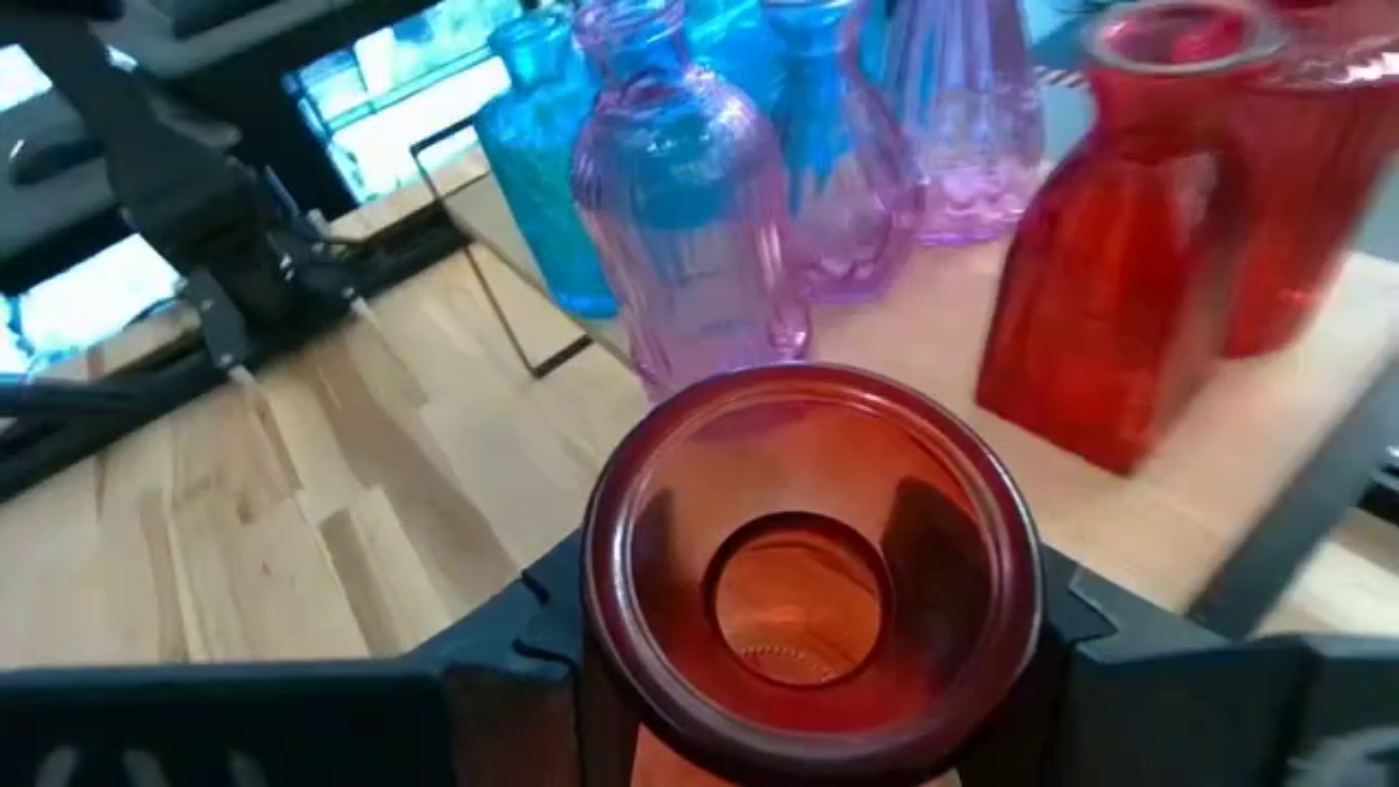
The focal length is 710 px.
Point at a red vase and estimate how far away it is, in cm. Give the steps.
Position in the image: (1109, 320)
Edge pixels: (1032, 203), (1235, 254)
Size in the image = √((1235 - 1032)² + (254 - 203)²) = 209 px
True size ≈ 4.8 cm
Depth = focal length · true size / size in the image = 710 · 4.8 / 209 = 16.3 cm
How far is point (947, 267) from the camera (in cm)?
27.6
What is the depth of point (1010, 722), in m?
0.068
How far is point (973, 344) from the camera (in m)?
0.247
